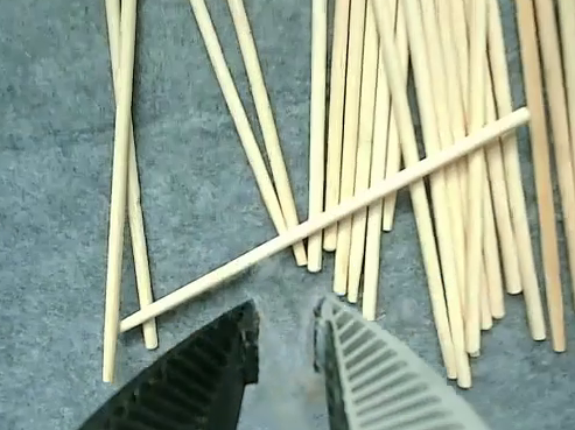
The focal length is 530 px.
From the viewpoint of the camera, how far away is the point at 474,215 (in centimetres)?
20.1

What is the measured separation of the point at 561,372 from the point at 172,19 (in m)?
0.21

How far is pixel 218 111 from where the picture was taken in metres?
0.21

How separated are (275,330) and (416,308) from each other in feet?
0.20

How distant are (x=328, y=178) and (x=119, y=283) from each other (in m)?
0.10

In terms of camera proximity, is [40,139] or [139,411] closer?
[139,411]

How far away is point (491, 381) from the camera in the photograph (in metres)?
0.22

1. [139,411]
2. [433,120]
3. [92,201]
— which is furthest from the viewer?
[92,201]

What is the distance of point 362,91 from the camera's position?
0.657 ft

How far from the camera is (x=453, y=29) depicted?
0.636 ft

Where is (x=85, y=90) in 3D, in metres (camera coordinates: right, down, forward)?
(-0.082, -0.051, 0.217)

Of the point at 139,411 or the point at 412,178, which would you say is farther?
the point at 412,178

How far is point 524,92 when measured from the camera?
0.651 feet

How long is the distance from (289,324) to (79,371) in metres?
0.10

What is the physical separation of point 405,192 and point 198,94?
9.1 cm

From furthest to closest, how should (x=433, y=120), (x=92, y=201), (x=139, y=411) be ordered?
(x=92, y=201), (x=433, y=120), (x=139, y=411)

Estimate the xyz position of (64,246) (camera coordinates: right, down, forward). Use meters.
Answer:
(-0.096, 0.014, 0.228)

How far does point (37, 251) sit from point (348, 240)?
0.441 ft

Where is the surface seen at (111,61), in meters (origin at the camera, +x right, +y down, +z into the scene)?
(-0.070, -0.061, 0.214)

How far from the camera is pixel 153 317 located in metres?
0.23

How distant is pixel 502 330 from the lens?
0.21m

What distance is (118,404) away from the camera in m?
0.10

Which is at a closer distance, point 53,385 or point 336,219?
point 336,219
